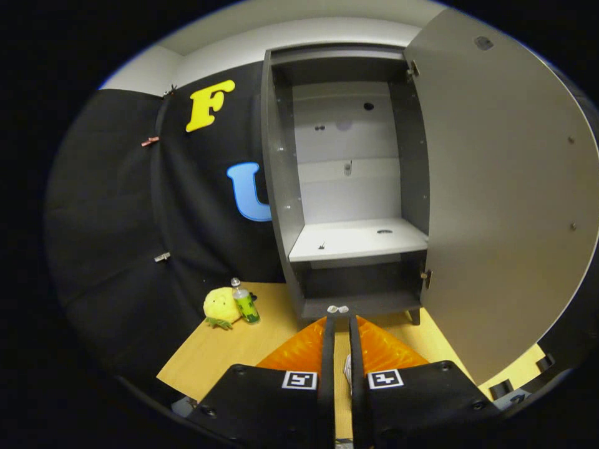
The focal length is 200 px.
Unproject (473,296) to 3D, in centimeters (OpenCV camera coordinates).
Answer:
(27.4, 13.5, 22.1)

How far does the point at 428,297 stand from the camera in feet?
1.284

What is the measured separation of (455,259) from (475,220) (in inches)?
4.10

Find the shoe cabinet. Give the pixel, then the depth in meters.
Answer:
(345, 186), 0.654 meters

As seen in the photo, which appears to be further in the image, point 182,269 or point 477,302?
point 182,269

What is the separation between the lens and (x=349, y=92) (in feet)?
1.832

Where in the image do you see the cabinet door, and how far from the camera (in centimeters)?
(500, 199), 16.4 centimeters

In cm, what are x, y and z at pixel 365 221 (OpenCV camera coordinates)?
(21.5, -1.2, 64.8)

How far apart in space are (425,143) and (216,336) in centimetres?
90.0

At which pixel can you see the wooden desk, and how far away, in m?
(231, 355), 0.478 m

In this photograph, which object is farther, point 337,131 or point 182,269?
point 182,269

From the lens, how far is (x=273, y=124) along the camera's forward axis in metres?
0.400

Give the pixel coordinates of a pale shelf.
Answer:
(358,239)

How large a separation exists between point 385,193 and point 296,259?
0.404 m

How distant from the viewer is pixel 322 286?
0.610m

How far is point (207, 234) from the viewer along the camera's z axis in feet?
2.906

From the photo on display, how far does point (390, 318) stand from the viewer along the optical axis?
0.537 metres

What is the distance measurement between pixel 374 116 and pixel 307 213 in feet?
1.486

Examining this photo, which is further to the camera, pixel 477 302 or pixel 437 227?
pixel 437 227

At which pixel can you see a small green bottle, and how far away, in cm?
(245, 302), 60.7 cm

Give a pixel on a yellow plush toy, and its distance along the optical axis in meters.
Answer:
(219,307), 0.611 meters

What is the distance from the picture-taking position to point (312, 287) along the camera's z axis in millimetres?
616

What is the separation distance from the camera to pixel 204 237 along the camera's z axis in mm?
900
